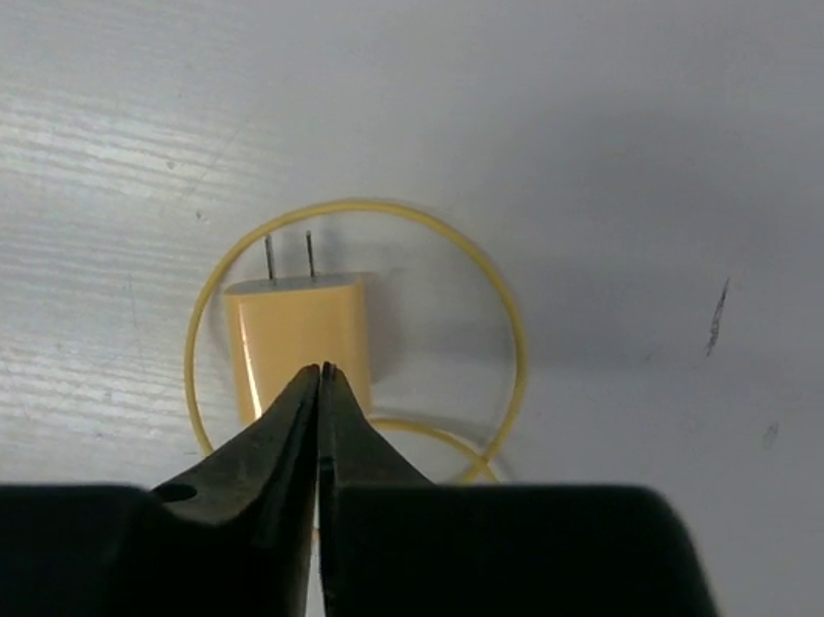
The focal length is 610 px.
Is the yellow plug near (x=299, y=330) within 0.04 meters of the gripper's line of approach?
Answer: Yes.
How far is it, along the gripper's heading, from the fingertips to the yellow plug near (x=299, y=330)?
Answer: Approx. 0.027 meters.
